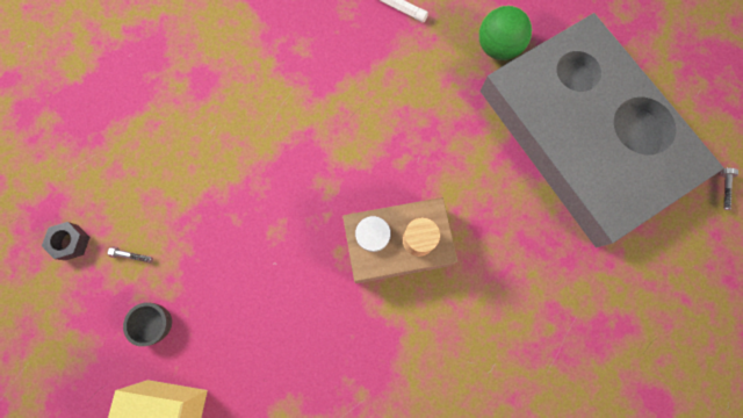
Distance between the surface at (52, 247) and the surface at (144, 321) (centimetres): 9.1
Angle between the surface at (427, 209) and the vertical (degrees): 90
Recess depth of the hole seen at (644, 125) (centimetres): 1.7
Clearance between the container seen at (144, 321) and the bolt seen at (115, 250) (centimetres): 3.1
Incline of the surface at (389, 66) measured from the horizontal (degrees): 0
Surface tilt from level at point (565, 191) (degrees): 89
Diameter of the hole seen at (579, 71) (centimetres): 3.6
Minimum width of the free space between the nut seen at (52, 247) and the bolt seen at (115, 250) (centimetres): 2.2
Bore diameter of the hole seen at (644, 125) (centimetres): 4.9
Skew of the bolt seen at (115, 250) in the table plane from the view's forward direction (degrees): 79
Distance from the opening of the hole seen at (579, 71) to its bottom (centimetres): 1.4
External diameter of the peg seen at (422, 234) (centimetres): 2.3
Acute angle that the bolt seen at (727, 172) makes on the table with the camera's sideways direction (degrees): 78
